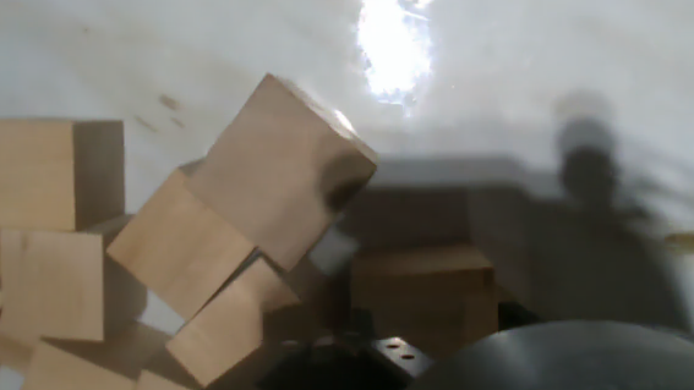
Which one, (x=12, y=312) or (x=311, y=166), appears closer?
(x=311, y=166)

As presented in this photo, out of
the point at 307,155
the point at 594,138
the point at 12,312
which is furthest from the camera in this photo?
the point at 594,138

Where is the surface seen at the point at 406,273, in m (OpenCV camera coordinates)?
(0.025, 0.033, 0.231)

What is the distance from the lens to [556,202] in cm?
28.0

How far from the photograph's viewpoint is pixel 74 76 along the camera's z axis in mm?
284

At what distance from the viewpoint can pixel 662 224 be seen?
0.279 meters

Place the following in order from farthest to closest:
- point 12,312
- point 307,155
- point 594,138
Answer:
point 594,138 → point 12,312 → point 307,155

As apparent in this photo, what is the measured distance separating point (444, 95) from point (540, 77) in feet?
0.153

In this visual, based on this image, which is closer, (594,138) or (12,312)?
(12,312)

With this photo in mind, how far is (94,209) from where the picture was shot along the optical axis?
26.0 centimetres

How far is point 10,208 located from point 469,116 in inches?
8.56

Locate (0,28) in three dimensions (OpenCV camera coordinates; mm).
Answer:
(-178, -86, 283)

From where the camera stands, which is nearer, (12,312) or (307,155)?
(307,155)

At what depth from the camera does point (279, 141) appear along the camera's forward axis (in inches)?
8.74

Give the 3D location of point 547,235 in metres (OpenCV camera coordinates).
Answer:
(0.102, 0.020, 0.283)

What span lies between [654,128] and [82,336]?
287 millimetres

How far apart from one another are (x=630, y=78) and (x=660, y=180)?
0.171 ft

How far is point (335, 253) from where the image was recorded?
29.0 centimetres

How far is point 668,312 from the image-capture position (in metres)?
0.285

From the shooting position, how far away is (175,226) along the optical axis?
24.2 centimetres

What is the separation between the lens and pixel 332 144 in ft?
0.724

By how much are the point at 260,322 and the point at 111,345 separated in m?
0.086

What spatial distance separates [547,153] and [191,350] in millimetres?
192
